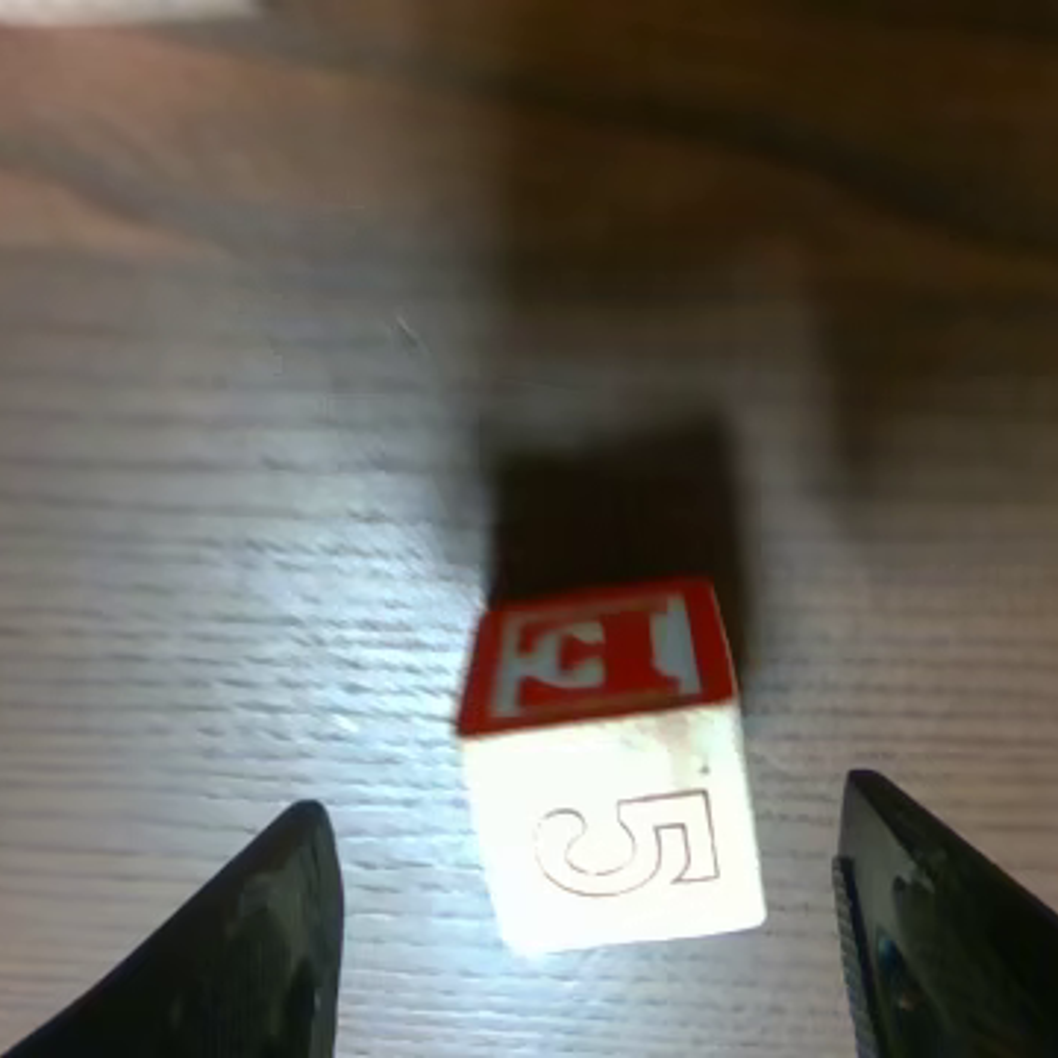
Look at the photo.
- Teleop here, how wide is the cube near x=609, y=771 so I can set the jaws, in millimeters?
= 28
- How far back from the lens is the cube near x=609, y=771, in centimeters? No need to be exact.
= 10
